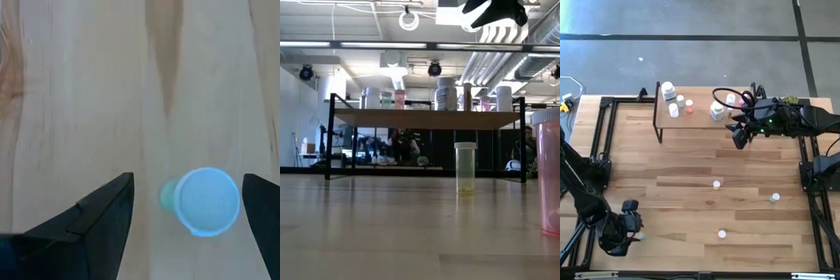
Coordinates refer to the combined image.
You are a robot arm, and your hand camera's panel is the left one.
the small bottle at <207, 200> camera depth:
9.5 cm
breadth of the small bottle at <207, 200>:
2.6 cm
